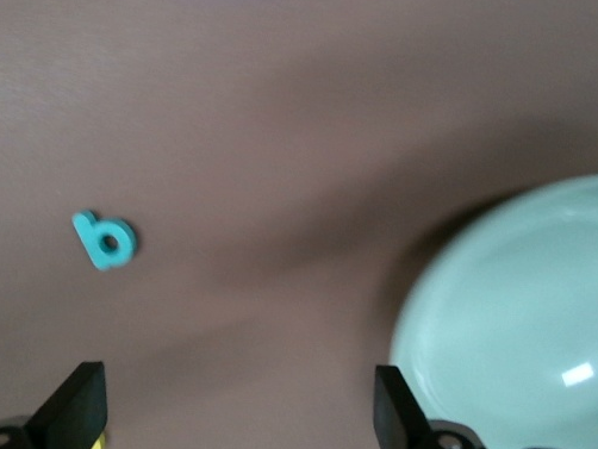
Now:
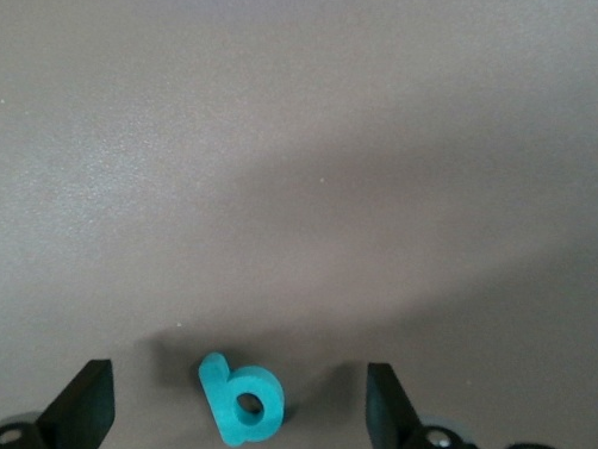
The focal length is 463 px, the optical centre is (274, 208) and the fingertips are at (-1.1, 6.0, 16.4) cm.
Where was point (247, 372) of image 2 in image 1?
[106, 219]
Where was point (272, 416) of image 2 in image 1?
[126, 250]
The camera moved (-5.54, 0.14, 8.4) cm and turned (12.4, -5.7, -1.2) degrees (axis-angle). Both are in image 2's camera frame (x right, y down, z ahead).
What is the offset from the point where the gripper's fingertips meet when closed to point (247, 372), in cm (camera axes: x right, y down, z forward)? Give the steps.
Match in image 1: (106, 219)
Lens distortion: small
Without the rotation = (106, 219) rotated by (-12.4, 5.7, 1.2) degrees = (151, 316)
Parallax in x = 151 − 247 = -96 px
Pixels from centre = 151 − 274 = -123 px
Depth = (focal length × move right − pixels from centre × move ahead) / parallax = (463 × (-5.54) − (-123) × 8.4) / (-96) = (-2565.02 − (-1033.2)) / (-96) = -1531.82 / (-96) = 16.0 cm
Right of the camera = (x − centre x) × depth / focal length = (247 − 274) × 16.0 / 463 = -0.9 cm
Down from the camera = (y − centre y) × depth / focal length = (372 − 208) × 16.0 / 463 = 5.7 cm
Offset = (right, down, depth) − fingertips = (-0.9, 5.7, 16.0) − (-1.1, 6.0, 16.4) = (0.2, -0.3, -0.4) cm
Would closing now pinch that exact spot? yes
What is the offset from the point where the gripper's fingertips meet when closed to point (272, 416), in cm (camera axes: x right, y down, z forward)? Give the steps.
Match in image 1: (126, 250)
Lens distortion: small
Without the rotation = (126, 250) rotated by (-12.4, 5.7, 1.2) degrees = (168, 349)
Parallax in x = 168 − 272 = -104 px
Pixels from centre = 168 − 274 = -106 px
Depth = (focal length × move right − pixels from centre × move ahead) / parallax = (463 × (-5.54) − (-106) × 8.4) / (-104) = (-2565.02 − (-890.4)) / (-104) = -1674.62 / (-104) = 16.1 cm
Right of the camera = (x − centre x) × depth / focal length = (272 − 274) × 16.1 / 463 = -0.1 cm
Down from the camera = (y − centre y) × depth / focal length = (416 − 208) × 16.1 / 463 = 7.2 cm
Offset = (right, down, depth) − fingertips = (-0.1, 7.2, 16.1) − (-1.1, 6.0, 16.4) = (1.0, 1.2, -0.3) cm
Would closing now pinch that exact spot? maybe
